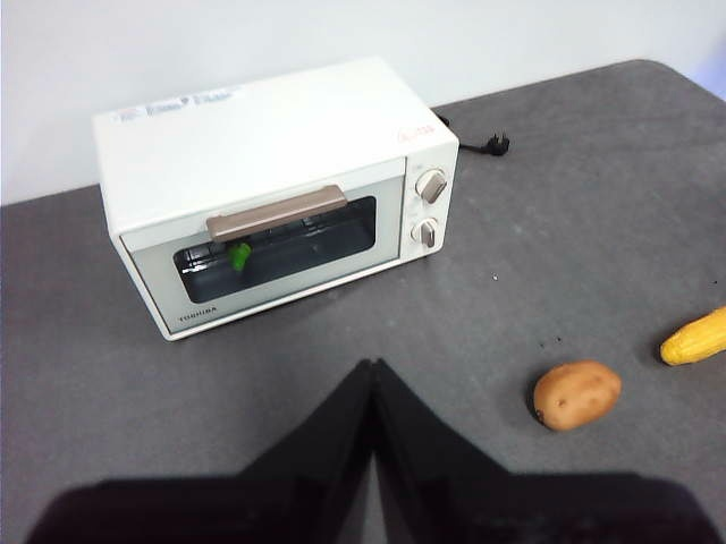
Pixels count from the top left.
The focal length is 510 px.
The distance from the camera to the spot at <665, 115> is 94.8 centimeters.
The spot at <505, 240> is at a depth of 73.6 centimeters.
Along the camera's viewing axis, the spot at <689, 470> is 52.4 centimeters out.
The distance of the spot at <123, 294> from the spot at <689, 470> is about 68.4 centimeters.
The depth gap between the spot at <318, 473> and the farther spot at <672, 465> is 44.9 centimeters.
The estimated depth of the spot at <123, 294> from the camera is 67.2 centimeters.
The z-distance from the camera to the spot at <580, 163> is 85.2 centimeters.
